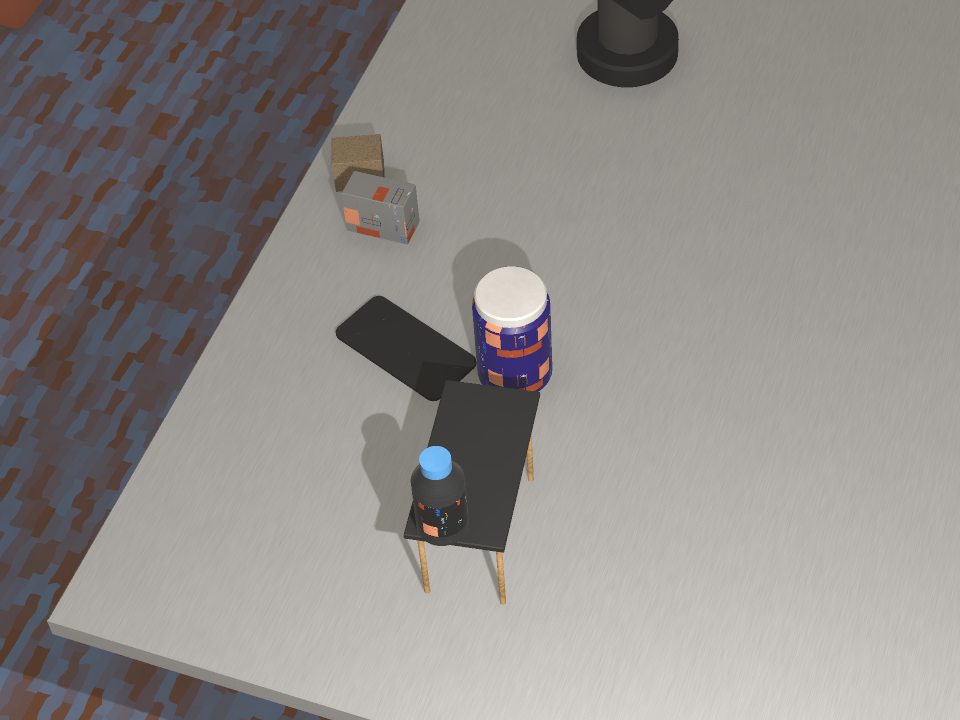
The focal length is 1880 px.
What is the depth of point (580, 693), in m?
1.857
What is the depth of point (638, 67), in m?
2.377
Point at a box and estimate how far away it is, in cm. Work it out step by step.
Position in the image: (380, 207)
Edge pixels: (342, 198), (418, 216)
Apparent size = √((418 − 342)² + (216 − 198)²) = 78 px
Physical size ≈ 9.3 cm
Distance from the camera = focal length × physical size ÷ apparent size = 1880 × 9.3 ÷ 78 = 224.2 cm
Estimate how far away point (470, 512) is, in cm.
184.2
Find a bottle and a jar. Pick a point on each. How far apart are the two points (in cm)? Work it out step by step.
Bottle: at (439, 498), depth ≈ 176.0 cm
Jar: at (512, 329), depth ≈ 200.0 cm
Gap in the image plane ≈ 17.8 cm
Depth gap = 200.0 − 176.0 = 24.0 cm
Distance = √(gap in the image plane² + depth gap²) = √(17.8² + 24.0²) = 29.9 cm
